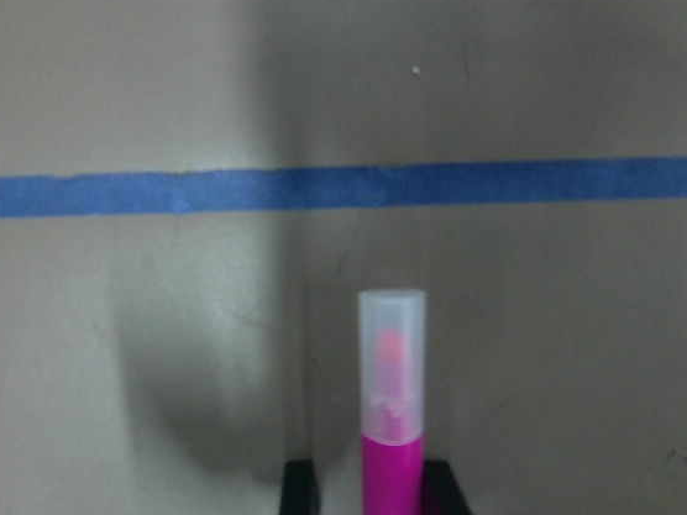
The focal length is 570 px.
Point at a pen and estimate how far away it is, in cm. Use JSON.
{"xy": [391, 313], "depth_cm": 14.3}
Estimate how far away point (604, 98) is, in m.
0.139
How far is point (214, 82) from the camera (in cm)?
14.0
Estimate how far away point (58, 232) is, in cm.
14.6
